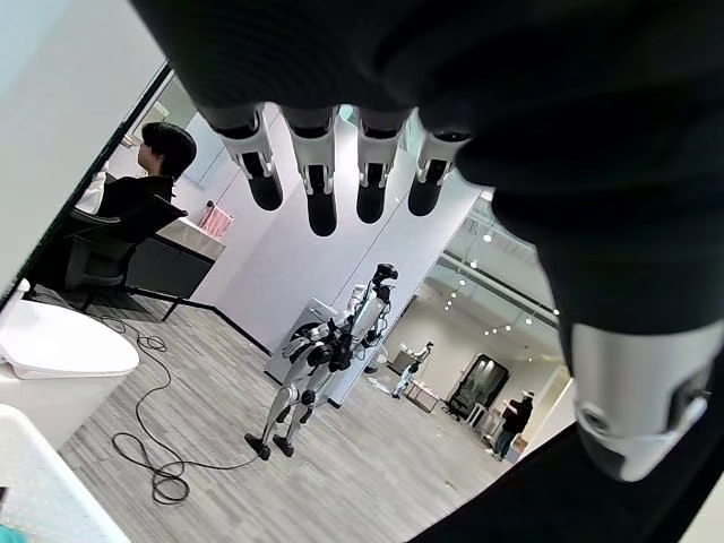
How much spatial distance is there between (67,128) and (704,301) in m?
0.57

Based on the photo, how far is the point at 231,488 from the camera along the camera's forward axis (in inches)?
71.58

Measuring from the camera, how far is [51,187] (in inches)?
16.96

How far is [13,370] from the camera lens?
37.60 inches

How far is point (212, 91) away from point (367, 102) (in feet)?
0.11

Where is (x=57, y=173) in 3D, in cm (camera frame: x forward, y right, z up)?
(42.7, -37.8, 14.3)

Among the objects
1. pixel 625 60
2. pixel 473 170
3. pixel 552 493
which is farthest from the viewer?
pixel 552 493

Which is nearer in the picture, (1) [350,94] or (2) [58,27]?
(1) [350,94]

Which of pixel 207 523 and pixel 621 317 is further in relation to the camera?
pixel 207 523

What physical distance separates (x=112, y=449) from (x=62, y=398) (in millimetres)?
668

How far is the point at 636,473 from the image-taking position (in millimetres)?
100

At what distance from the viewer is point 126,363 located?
1.29m

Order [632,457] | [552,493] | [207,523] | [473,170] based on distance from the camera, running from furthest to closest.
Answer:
[207,523], [552,493], [632,457], [473,170]

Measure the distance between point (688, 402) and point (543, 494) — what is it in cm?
10.7

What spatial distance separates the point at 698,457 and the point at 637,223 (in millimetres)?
143

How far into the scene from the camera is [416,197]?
193 mm

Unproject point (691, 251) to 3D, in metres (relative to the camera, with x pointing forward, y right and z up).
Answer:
(0.063, 0.057, 0.007)

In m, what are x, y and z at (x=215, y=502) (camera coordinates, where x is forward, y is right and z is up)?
(1.679, -0.729, -0.997)

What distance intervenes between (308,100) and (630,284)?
7.6 centimetres

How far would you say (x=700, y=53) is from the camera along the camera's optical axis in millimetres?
43

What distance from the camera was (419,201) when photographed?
0.648 ft

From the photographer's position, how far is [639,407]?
0.09m

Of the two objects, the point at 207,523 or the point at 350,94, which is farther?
the point at 207,523
